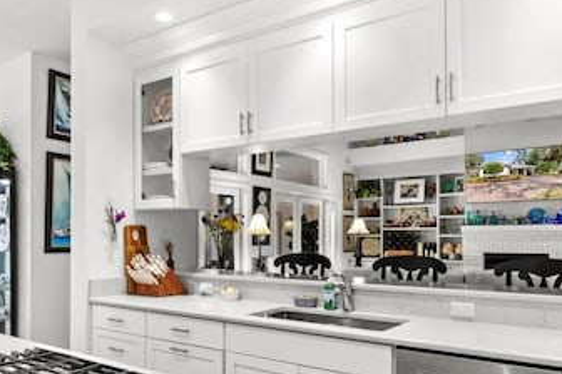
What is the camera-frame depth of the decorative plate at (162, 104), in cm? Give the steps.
Edge pixels: (161, 90), (161, 123)
Actual size across the line of sight ≈ 22.6 cm
Size in the image = 123 − 90 = 33 px
Focal length ≈ 520 px
Distance from the camera = focal length × actual size ÷ size in the image = 520 × 22.6 ÷ 33 = 356.1 cm
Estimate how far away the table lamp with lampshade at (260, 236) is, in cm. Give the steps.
Edge pixels: (252, 214), (265, 269)
Actual size across the line of sight ≈ 38.4 cm
Size in the image = √((265 − 252)² + (269 − 214)²) = 57 px
Distance from the camera = focal length × actual size ÷ size in the image = 520 × 38.4 ÷ 57 = 350.3 cm
